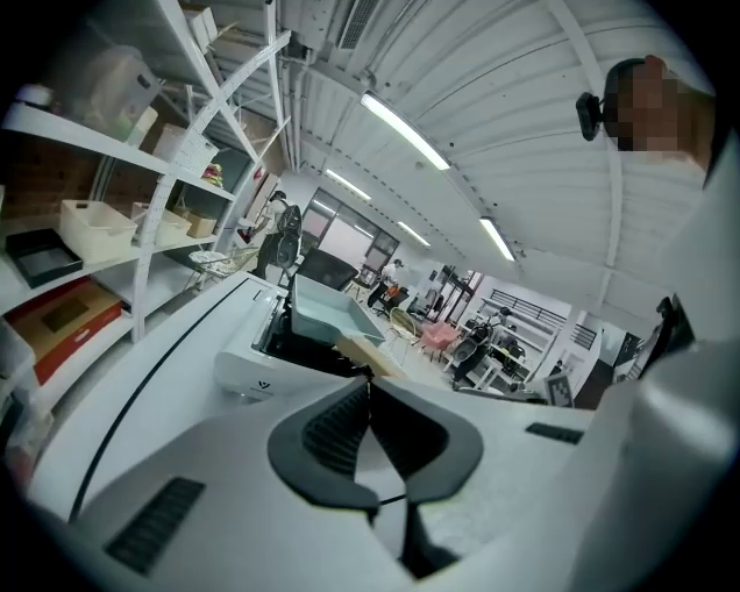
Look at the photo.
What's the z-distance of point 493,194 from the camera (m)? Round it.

About 2.03 meters from the camera.

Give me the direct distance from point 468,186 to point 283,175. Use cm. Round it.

Looks like 473 centimeters.

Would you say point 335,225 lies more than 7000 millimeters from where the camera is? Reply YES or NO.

NO.

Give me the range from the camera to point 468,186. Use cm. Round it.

The camera is 215 centimeters from point 468,186.

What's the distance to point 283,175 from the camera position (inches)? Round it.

I'd estimate 161 inches.

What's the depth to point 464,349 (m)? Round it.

Roughly 2.76 meters from the viewpoint.

